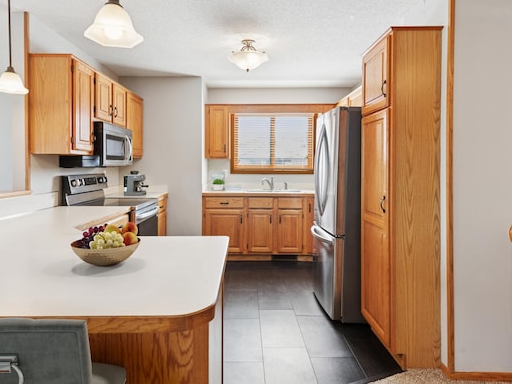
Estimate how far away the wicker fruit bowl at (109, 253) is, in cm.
121.7
